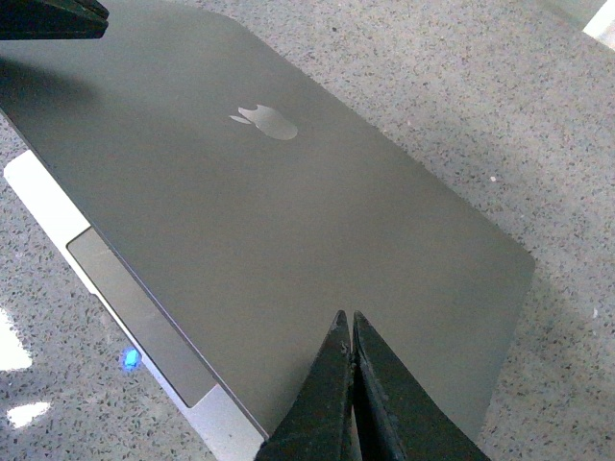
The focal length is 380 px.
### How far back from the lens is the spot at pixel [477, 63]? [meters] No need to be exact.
Depth: 0.32 m.

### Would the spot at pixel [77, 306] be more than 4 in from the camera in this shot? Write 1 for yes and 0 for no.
1

